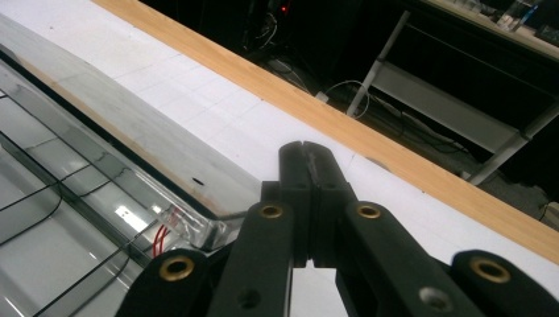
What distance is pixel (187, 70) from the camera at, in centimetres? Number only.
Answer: 32.9
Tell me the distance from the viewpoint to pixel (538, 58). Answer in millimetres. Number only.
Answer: 754
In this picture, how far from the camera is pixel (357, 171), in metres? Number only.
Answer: 0.288
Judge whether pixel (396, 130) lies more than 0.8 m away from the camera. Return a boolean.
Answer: True
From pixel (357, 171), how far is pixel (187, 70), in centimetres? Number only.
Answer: 22.0
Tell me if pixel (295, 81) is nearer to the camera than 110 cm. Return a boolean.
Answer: False
